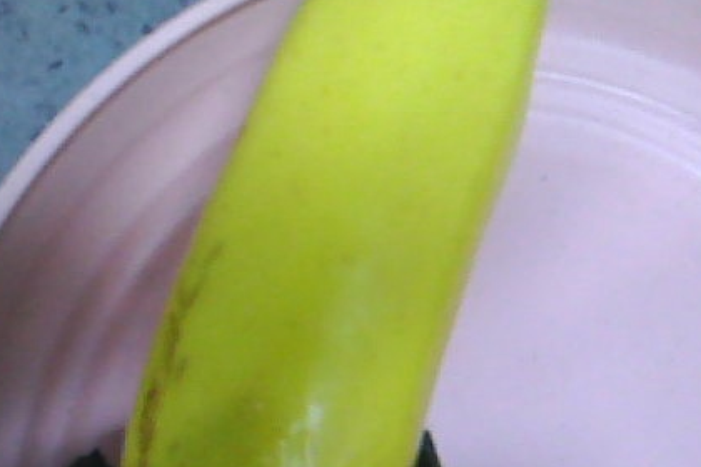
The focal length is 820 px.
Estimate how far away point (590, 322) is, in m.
0.15
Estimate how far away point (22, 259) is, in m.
0.12
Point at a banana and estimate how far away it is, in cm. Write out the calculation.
Pixel: (276, 427)
Edges: (157, 339), (427, 402)
Apparent span = sqrt((427 - 157)**2 + (402 - 339)**2) = 277 px
True span ~ 3.7 cm
Depth = focal length * true span / apparent span = 820 * 3.7 / 277 = 11.0 cm
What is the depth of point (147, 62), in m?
0.12
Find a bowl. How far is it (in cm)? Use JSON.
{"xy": [616, 416], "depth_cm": 14.7}
